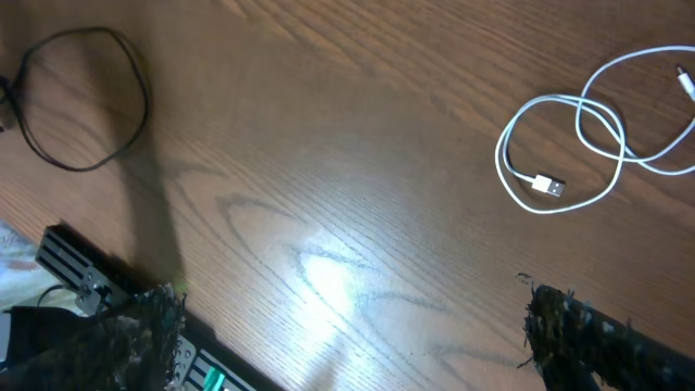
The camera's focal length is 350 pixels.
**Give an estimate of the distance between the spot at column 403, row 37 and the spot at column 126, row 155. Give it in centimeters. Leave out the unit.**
39.7

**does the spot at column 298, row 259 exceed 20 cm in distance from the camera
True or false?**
True.

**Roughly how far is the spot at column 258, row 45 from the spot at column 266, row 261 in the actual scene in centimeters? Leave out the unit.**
25.9

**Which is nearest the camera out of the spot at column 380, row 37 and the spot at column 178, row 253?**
spot at column 380, row 37

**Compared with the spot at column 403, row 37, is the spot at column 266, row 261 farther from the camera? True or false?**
True.

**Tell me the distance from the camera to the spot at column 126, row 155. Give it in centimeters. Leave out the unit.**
48.4

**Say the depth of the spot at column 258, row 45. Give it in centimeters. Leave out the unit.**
41.6

